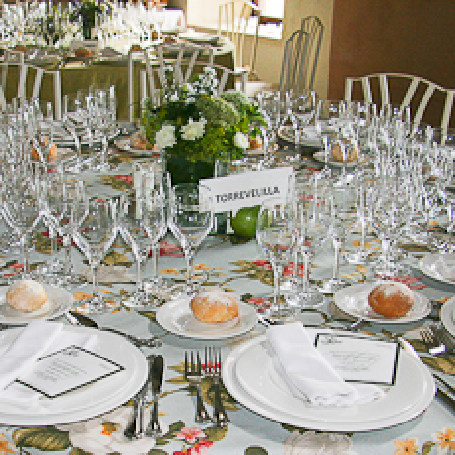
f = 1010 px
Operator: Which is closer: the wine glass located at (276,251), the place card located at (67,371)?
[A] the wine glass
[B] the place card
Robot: [B]
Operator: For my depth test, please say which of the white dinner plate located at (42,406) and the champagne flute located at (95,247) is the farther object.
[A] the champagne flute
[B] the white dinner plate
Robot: [A]
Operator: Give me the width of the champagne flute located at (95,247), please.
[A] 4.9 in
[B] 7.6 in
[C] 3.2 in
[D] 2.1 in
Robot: [D]
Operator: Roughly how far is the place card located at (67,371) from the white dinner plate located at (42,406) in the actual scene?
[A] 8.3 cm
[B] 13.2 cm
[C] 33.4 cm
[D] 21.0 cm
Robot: [A]
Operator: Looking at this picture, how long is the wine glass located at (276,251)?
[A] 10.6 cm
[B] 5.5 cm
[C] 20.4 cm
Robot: [C]
